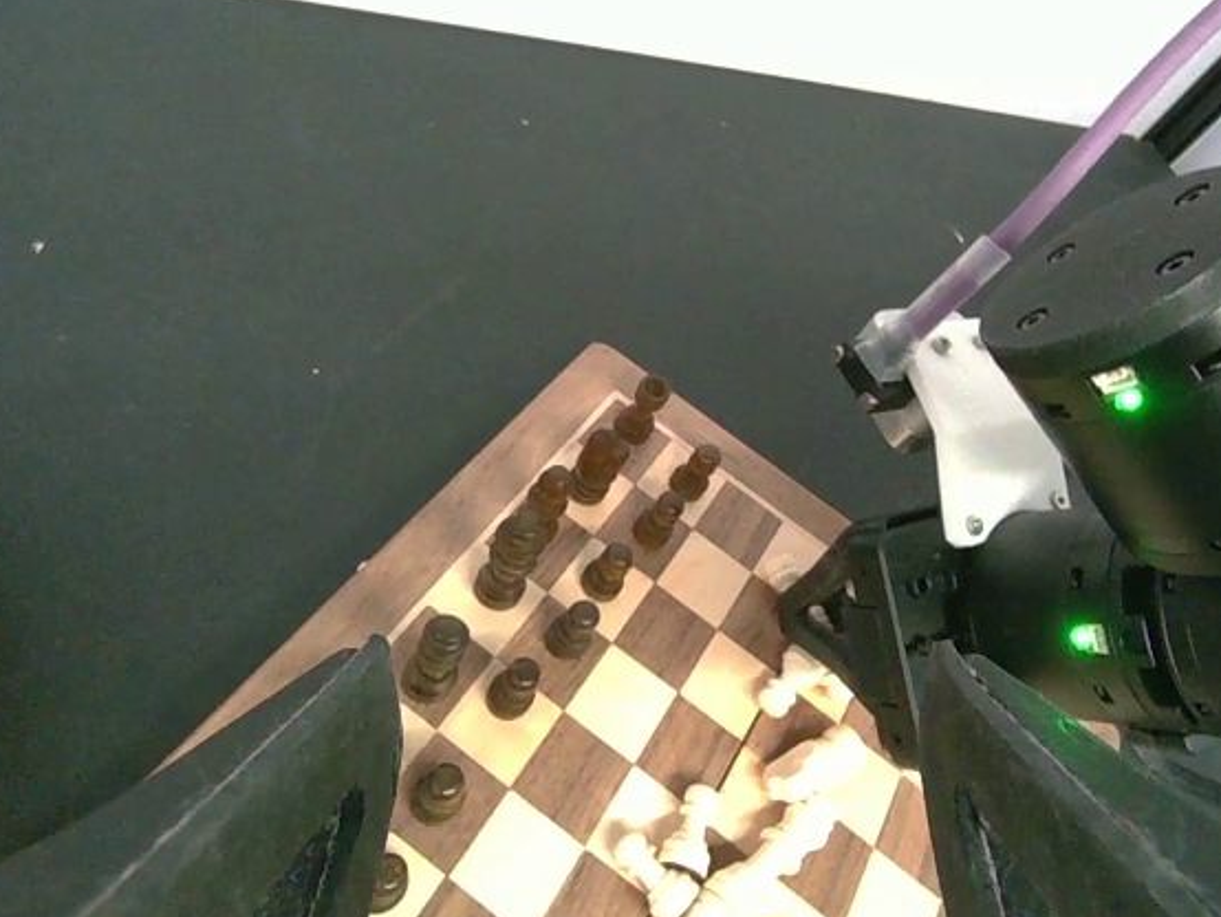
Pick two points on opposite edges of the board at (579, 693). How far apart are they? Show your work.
True size ≈ 20.9 cm
Edges: (406, 861), (794, 486)
Size in pixels = √((794 - 406)² + (861 - 486)²) = 540 px
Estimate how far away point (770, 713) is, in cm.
31.6
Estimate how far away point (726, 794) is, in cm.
29.5
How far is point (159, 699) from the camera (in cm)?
27.6
